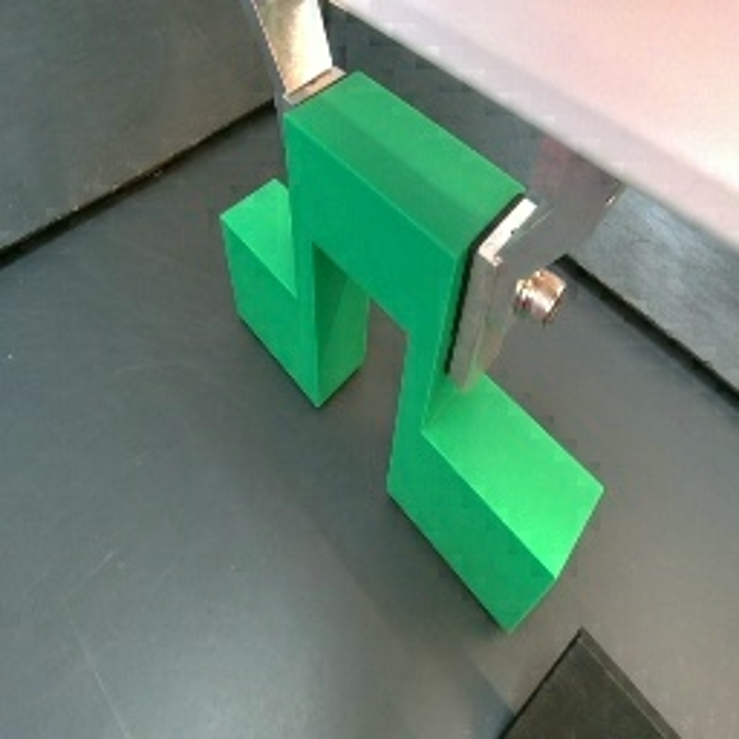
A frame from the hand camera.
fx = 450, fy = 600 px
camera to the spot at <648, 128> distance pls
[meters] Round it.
0.06 meters.
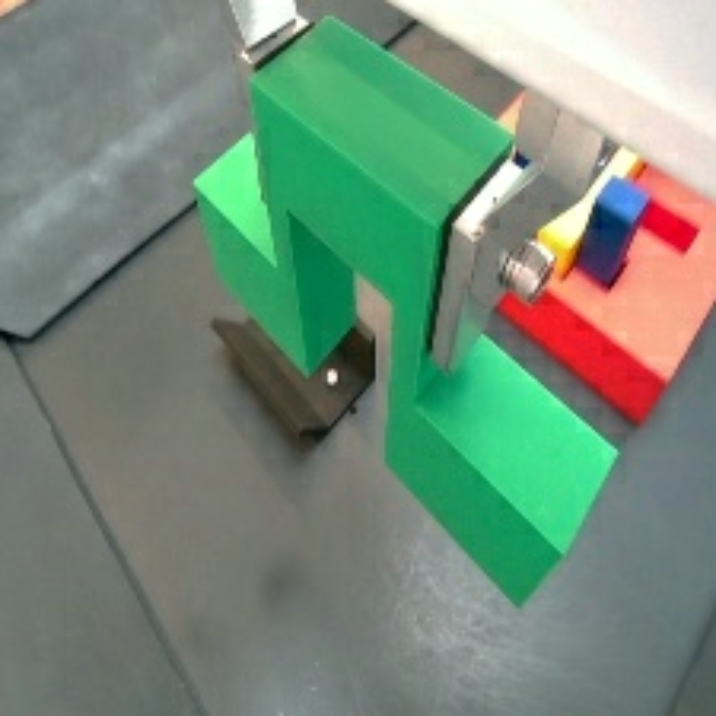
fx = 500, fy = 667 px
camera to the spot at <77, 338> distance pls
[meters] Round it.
0.48 meters.
